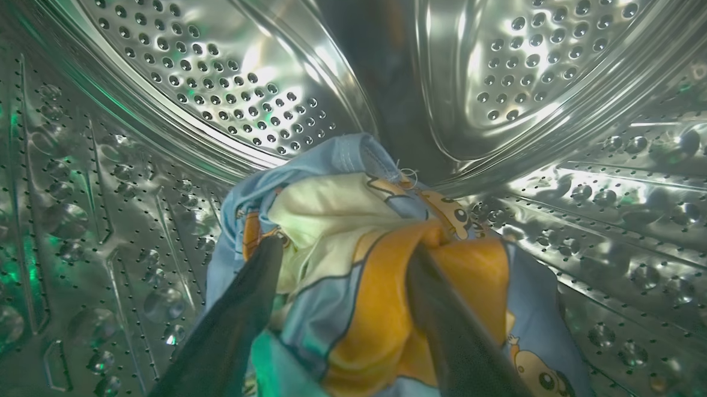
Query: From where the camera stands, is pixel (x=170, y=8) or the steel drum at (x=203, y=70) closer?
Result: Pixel (x=170, y=8)
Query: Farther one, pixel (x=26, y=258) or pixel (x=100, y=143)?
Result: Pixel (x=100, y=143)
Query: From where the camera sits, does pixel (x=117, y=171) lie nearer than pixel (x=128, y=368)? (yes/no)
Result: No
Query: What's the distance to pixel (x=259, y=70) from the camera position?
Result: 25.9 centimeters
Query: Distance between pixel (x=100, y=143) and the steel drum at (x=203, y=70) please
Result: 10.7 centimeters
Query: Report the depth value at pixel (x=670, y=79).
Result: 18.6 centimeters
